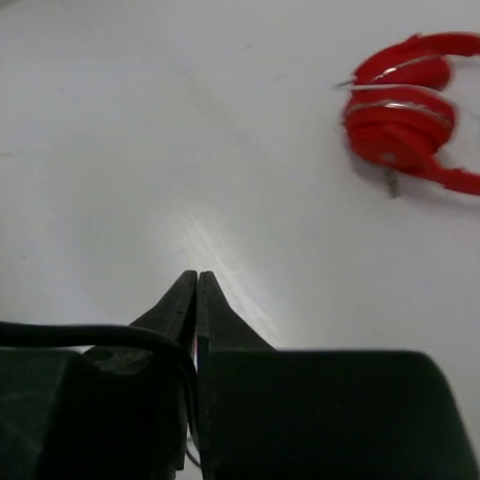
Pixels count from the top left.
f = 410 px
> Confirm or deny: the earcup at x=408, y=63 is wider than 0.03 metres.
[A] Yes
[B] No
[A]
